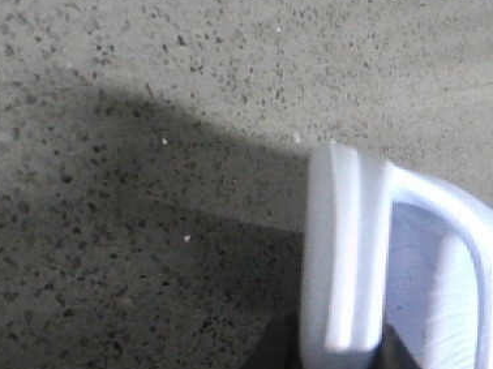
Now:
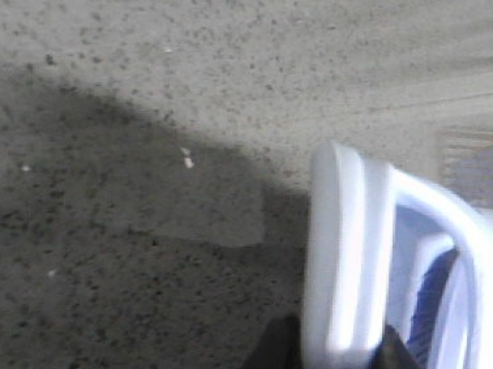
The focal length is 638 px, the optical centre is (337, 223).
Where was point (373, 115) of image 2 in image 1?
[461, 92]
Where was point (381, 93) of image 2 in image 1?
[468, 70]
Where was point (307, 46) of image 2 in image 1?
[400, 23]
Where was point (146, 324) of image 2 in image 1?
[263, 290]
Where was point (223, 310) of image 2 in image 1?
hidden
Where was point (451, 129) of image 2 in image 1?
out of view
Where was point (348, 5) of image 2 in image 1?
out of view
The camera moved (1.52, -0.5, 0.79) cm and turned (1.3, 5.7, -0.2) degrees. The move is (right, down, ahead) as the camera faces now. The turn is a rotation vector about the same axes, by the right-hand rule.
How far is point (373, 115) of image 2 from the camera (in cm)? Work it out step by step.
In image 1: (461, 92)
Lens distortion: small
With the camera's turn undone = (461, 92) rotated by (-1.3, -5.7, 0.2) degrees = (396, 109)
Disparity in x = 396 − 373 = 23 px
Pixels from centre = 396 − 337 = 59 px
Depth = (focal length × move right − pixels from centre × move ahead) ÷ disparity = (638 × 1.52 − 59 × 0.79) ÷ 23 = (969.76 − 46.61) ÷ 23 = 923.15 ÷ 23 = 40.1 cm
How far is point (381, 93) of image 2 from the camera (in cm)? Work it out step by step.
In image 1: (468, 70)
Lens distortion: small
With the camera's turn undone = (468, 70) rotated by (-1.3, -5.7, 0.2) degrees = (403, 88)
Disparity in x = 403 − 381 = 22 px
Pixels from centre = 403 − 337 = 66 px
Depth = (focal length × move right − pixels from centre × move ahead) ÷ disparity = (638 × 1.52 − 66 × 0.79) ÷ 22 = (969.76 − 52.14) ÷ 22 = 917.62 ÷ 22 = 41.7 cm
